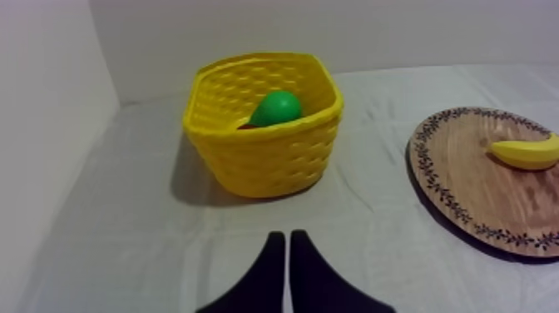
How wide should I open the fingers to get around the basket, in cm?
16.9 cm
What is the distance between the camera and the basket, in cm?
32.6 cm
